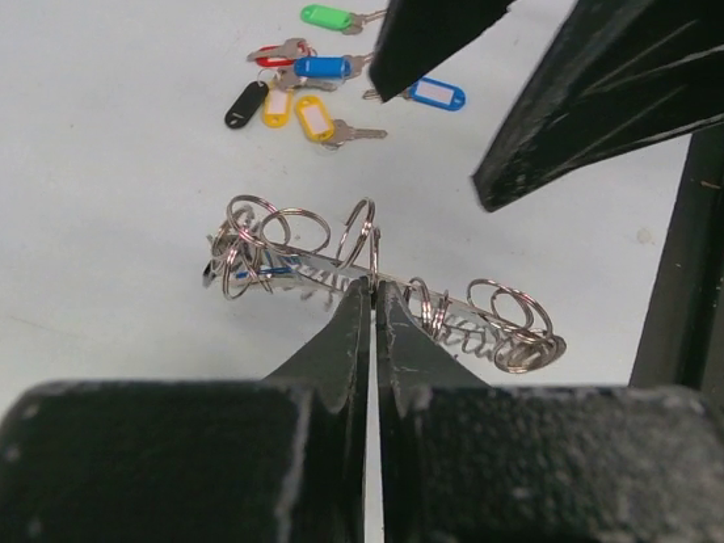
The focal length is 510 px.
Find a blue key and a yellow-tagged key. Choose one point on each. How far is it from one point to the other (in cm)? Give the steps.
Blue key: at (306, 67), depth: about 43.4 cm
Yellow-tagged key: at (318, 126), depth: about 41.3 cm
Offset in the image plane: about 5.6 cm
Depth offset = 43.4 - 41.3 = 2.1 cm
Straight-line distance = sqrt(offset in the image plane^2 + depth offset^2) = sqrt(5.6^2 + 2.1^2) = 6.0 cm
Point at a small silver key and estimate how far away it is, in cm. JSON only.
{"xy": [344, 133], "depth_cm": 41.3}
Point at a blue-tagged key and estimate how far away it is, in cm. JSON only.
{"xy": [429, 91], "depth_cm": 43.2}
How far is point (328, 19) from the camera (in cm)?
46.4
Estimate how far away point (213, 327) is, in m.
0.347
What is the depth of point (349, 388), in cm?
7.5
